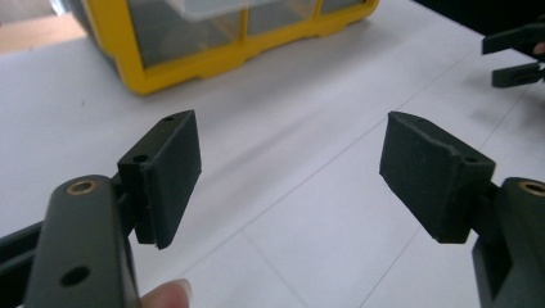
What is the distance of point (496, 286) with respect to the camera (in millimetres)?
65

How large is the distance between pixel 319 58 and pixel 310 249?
0.257 metres

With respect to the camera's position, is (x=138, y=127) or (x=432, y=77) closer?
(x=138, y=127)

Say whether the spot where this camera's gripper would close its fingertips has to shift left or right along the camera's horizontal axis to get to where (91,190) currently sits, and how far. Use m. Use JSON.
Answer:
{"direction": "left", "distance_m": 0.052}

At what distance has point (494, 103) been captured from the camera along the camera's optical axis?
1.200 ft

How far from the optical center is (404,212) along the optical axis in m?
0.239

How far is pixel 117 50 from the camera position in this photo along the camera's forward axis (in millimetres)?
220

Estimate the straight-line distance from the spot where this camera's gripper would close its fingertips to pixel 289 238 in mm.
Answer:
122

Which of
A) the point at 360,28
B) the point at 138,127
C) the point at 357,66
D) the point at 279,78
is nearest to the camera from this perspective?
the point at 138,127

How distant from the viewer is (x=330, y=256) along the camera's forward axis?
205 mm

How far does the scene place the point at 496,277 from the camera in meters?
0.066

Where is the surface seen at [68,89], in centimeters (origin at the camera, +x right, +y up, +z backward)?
(-19.7, 6.3, -26.8)

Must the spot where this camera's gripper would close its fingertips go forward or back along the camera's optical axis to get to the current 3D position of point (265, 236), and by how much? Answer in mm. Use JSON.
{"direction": "forward", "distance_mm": 99}

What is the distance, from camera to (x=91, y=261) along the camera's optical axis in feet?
0.170

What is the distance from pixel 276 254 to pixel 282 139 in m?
0.112

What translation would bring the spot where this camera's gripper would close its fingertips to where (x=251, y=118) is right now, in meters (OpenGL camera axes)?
(-0.026, 0.031, -0.173)

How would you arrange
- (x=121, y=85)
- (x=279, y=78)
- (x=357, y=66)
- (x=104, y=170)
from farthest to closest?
(x=357, y=66) → (x=279, y=78) → (x=121, y=85) → (x=104, y=170)

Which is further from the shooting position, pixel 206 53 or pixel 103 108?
pixel 206 53

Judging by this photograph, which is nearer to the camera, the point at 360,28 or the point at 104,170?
the point at 104,170

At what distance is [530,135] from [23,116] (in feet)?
1.758

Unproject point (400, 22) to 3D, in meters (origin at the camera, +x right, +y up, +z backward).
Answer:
(0.219, 0.226, -0.475)

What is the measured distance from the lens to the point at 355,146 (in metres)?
0.278

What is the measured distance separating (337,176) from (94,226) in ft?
0.704

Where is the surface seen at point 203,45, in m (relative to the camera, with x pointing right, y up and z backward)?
(-0.072, 0.114, -0.292)

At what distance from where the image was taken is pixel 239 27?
30.8cm

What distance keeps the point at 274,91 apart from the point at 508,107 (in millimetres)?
314
